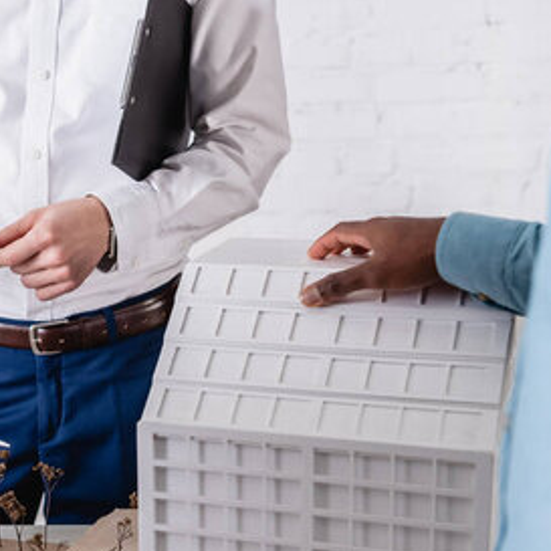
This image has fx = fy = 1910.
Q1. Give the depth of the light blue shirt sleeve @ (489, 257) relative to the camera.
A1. The distance between the lens and the light blue shirt sleeve @ (489, 257) is 6.4 ft.

